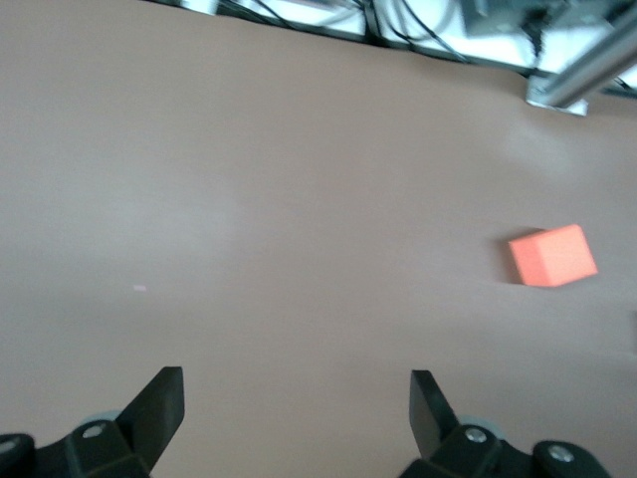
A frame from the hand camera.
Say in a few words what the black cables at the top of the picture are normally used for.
carrying power or data
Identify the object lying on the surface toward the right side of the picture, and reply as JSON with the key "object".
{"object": "orange block"}
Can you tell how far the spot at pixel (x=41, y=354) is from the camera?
roughly 507 mm
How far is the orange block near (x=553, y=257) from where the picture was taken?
roughly 471 mm
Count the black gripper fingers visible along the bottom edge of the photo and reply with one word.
Two
